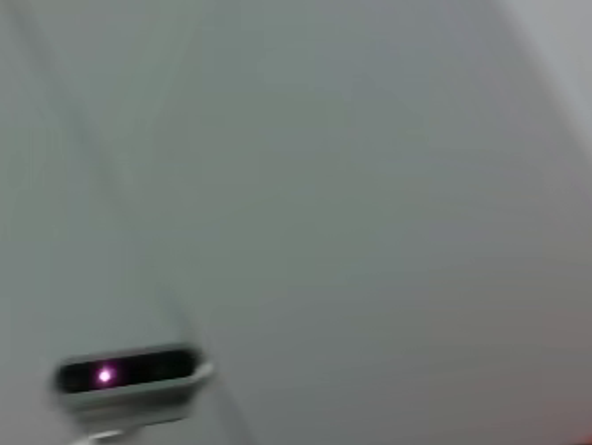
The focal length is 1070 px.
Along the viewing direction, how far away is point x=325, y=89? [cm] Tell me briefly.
93.7 cm or so.
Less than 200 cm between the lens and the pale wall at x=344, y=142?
Yes
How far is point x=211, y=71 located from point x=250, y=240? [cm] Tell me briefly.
Best guess: 15.2 cm.
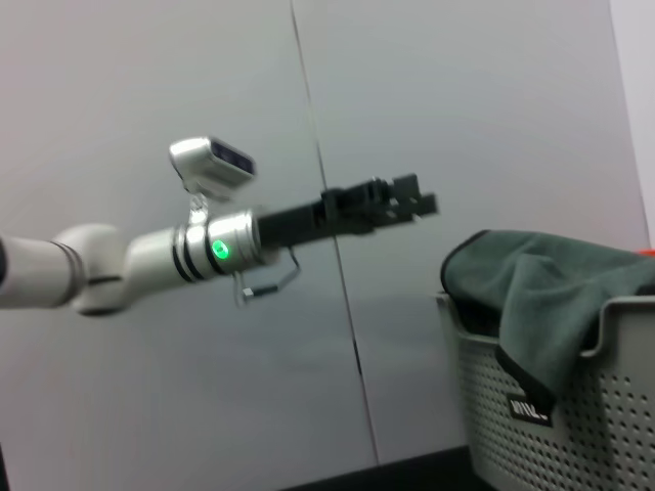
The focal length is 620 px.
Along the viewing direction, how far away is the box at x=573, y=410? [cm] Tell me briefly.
44.1 cm or so.
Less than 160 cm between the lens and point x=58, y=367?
Yes
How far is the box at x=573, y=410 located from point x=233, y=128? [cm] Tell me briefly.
Best guess: 45.0 cm.
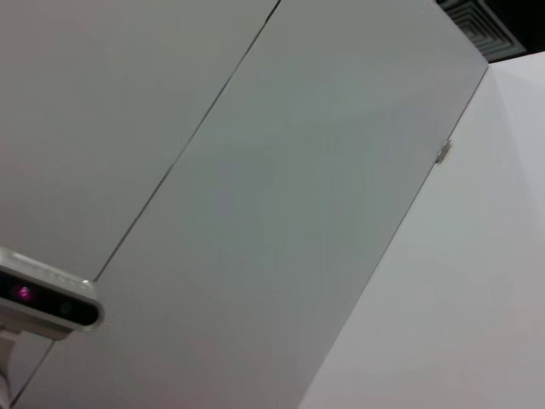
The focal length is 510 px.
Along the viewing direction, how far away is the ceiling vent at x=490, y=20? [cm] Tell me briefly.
294.4 cm or so.
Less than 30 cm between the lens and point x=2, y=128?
No
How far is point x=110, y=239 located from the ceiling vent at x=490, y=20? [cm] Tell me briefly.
Best guess: 287.7 cm.
